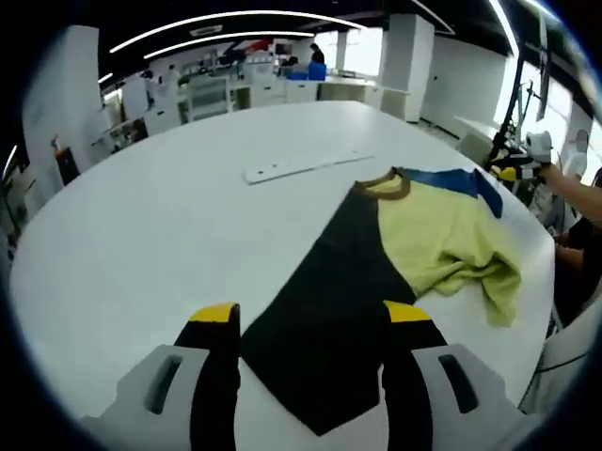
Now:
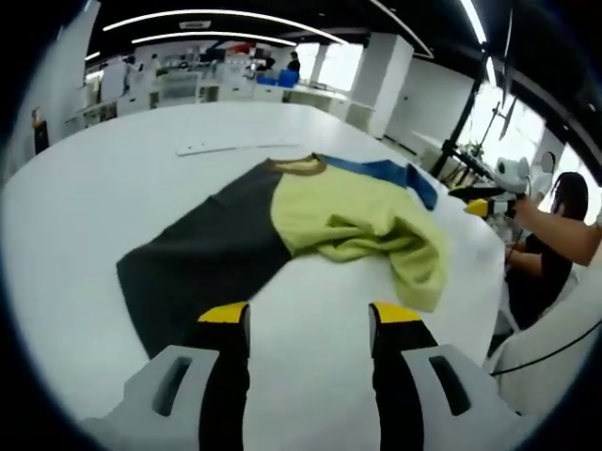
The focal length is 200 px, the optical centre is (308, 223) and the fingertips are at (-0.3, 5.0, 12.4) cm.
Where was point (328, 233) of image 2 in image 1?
[442, 271]
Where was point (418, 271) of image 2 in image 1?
[508, 296]
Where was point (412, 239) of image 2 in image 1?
[501, 265]
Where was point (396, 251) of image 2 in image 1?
[487, 277]
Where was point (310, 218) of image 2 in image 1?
[421, 254]
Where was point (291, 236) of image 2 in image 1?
[415, 281]
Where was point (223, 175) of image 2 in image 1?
[316, 207]
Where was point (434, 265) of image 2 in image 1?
[517, 288]
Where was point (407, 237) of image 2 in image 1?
[497, 263]
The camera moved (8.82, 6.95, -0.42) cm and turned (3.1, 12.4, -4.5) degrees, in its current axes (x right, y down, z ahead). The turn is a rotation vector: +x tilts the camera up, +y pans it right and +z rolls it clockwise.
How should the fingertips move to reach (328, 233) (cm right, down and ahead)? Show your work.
Match in image 1: (442, 271)
Lens distortion: too large to triangulate
Depth by eye ≈ 22.4 cm
Right of the camera = (x - centre x) × depth / focal length = (328 - 308) × 22.4 / 200 = 2.2 cm
Down from the camera = (y - centre y) × depth / focal length = (233 - 223) × 22.4 / 200 = 1.1 cm
From the fingertips = (right, down, depth) - fingertips = (2.2, 1.1, 22.4) - (-0.3, 5.0, 12.4) = (2.5, -3.9, 10.0) cm
Is that point where the fingertips would close? no
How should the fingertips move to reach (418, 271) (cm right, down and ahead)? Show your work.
Match in image 1: (508, 296)
Lens distortion: too large to triangulate
Depth by eye ≈ 19.2 cm
Right of the camera ≈ 12.0 cm
Down from the camera ≈ 5.3 cm
From the fingertips = (right, down, depth) - fingertips = (12.0, 5.3, 19.2) - (-0.3, 5.0, 12.4) = (12.3, 0.3, 6.8) cm
Is that point where the fingertips would close? no
